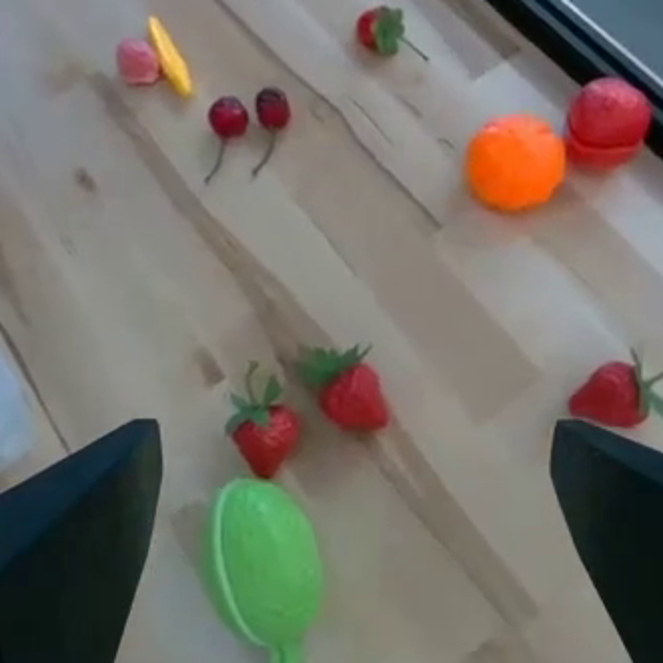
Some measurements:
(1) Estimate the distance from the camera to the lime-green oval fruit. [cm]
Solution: The lime-green oval fruit appears at a camera distance of 26.6 centimetres.
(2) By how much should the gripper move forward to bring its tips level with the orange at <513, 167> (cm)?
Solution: Along the tool axis, the orange at <513, 167> sits beyond the tool tip by 25.1 centimetres.
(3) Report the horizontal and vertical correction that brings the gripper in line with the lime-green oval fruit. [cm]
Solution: To aim the arm at the lime-green oval fruit, jog it 3.0 centimetres to the left and 12.8 centimetres down.
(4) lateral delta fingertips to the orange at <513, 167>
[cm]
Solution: The sideways correction needed to align the end effector with the orange at <513, 167> is 9.3 centimetres to the right.
